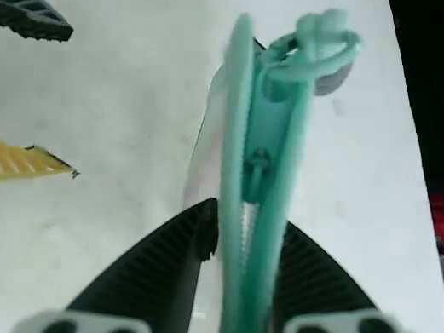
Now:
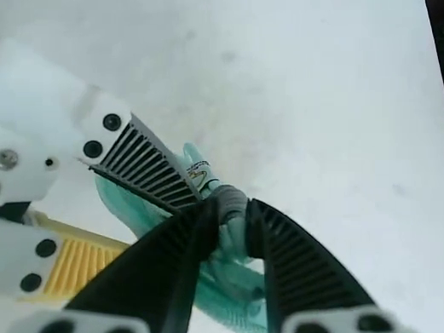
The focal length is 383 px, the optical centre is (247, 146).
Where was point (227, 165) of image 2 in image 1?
[127, 99]
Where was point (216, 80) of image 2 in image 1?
[102, 0]
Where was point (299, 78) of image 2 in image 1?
out of view
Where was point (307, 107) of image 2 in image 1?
[217, 29]
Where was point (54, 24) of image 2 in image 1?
out of view
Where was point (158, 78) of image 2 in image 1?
hidden
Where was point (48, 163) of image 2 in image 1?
out of view
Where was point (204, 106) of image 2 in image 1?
[89, 31]
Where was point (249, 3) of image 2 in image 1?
out of view
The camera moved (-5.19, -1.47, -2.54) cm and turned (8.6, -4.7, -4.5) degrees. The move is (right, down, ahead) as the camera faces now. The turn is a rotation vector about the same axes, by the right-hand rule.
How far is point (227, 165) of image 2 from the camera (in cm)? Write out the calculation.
Match in image 1: (127, 99)
Lens distortion: small
Corrected for the turn = (127, 99) rotated by (-8.6, 4.7, 4.5) degrees = (163, 149)
Disparity in x = 163 - 227 = -64 px
Pixels from centre = 163 - 247 = -84 px
Depth = (focal length × move right - pixels from centre × move ahead) / disparity = (383 × (-5.19) - (-84) × (-2.54)) / (-64) = (-1987.77 - 213.36) / (-64) = -2201.13 / (-64) = 34.4 cm
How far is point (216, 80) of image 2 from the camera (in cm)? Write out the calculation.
Match in image 1: (102, 0)
Lens distortion: small
Corrected for the turn = (102, 0) rotated by (-8.6, 4.7, 4.5) degrees = (151, 57)
Disparity in x = 151 - 216 = -65 px
Pixels from centre = 151 - 247 = -96 px
Depth = (focal length × move right - pixels from centre × move ahead) / disparity = (383 × (-5.19) - (-96) × (-2.54)) / (-65) = (-1987.77 - 243.84) / (-65) = -2231.61 / (-65) = 34.3 cm
